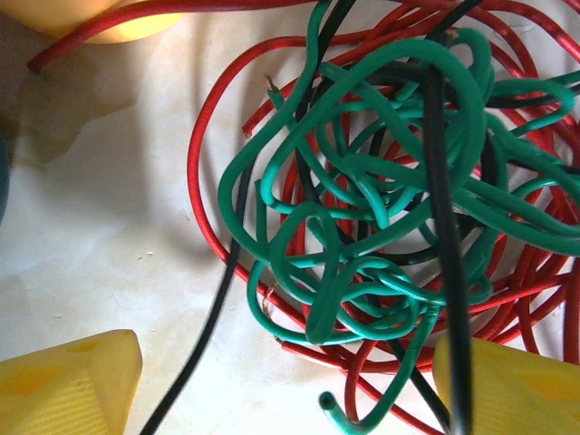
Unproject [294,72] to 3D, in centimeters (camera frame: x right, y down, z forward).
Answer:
(0.3, -5.0, 12.0)

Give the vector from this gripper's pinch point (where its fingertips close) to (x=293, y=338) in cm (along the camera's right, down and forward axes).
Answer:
(0.2, 0.0, 0.9)

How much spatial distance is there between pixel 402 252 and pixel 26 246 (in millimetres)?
120

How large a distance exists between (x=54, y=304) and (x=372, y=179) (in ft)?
0.33

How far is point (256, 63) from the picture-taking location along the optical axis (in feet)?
0.39

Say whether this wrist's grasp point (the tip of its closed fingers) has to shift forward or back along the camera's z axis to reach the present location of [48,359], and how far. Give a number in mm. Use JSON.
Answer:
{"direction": "back", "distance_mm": 20}

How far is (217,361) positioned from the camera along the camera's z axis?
0.369 ft

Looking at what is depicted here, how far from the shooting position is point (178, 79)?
115mm

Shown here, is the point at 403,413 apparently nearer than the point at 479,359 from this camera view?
No

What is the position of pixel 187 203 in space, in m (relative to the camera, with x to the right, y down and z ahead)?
(-0.031, -0.005, 0.114)

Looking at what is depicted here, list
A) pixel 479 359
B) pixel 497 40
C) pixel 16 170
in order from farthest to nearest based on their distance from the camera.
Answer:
pixel 497 40, pixel 16 170, pixel 479 359

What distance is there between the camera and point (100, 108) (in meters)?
0.11

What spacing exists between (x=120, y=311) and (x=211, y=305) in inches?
1.09

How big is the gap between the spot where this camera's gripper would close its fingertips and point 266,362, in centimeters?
2.4

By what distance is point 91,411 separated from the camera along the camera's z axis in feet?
0.24

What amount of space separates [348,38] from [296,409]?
0.409 feet

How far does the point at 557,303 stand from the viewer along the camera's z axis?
0.401 feet

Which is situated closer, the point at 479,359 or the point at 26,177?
the point at 479,359

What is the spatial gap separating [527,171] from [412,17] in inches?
2.69

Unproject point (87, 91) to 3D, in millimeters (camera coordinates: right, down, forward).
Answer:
(-62, -41, 111)

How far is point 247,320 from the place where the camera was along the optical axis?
114 mm

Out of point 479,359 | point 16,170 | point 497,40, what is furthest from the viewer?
point 497,40

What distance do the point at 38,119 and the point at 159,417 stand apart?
9.9 centimetres

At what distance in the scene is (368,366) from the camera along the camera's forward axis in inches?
4.49

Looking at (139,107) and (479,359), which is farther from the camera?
(139,107)

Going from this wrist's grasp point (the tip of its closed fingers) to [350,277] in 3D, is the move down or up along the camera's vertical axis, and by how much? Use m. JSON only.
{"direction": "up", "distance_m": 0.023}

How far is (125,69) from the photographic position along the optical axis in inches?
4.45
